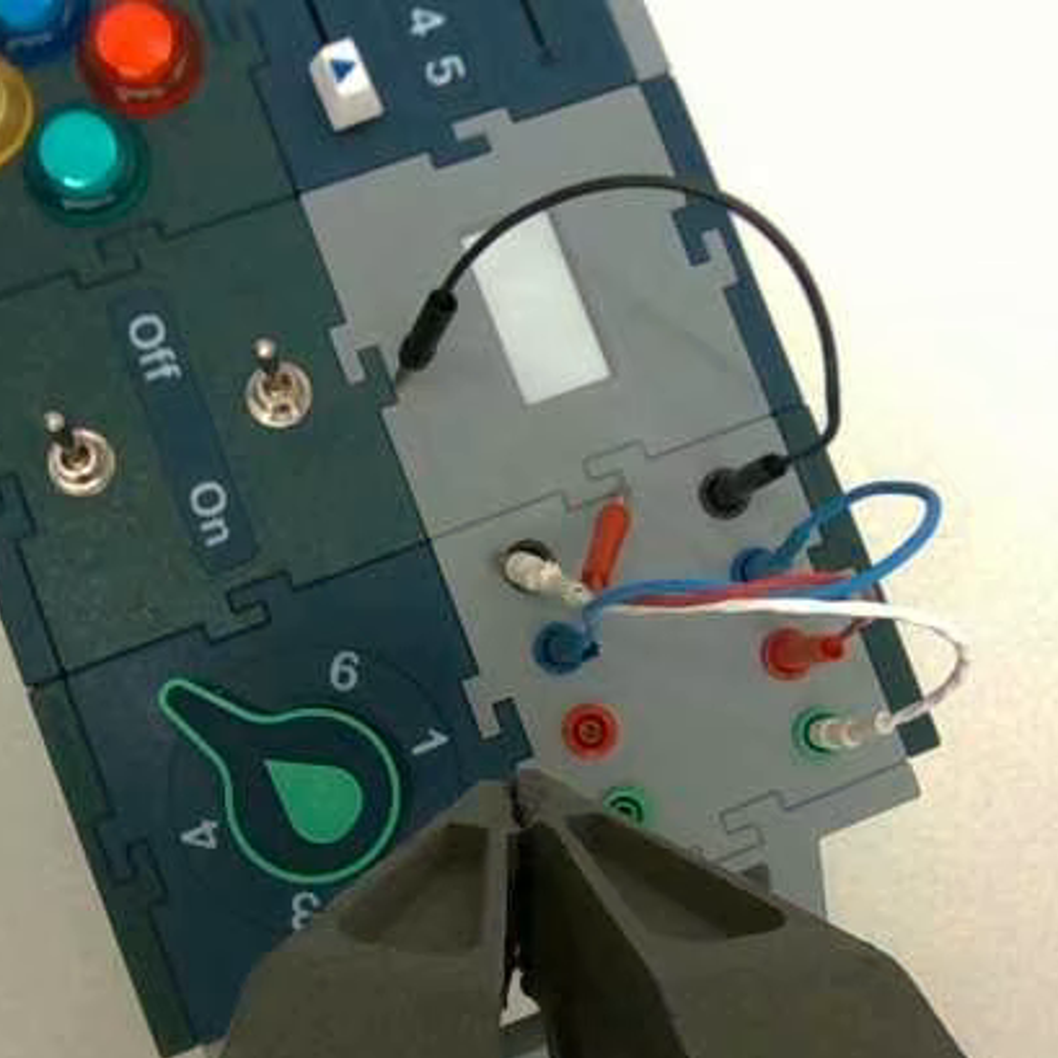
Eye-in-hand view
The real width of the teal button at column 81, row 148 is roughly 1.0 in.
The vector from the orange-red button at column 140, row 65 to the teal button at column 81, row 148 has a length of 1.1 in.
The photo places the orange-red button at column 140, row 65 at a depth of 11.1 in.
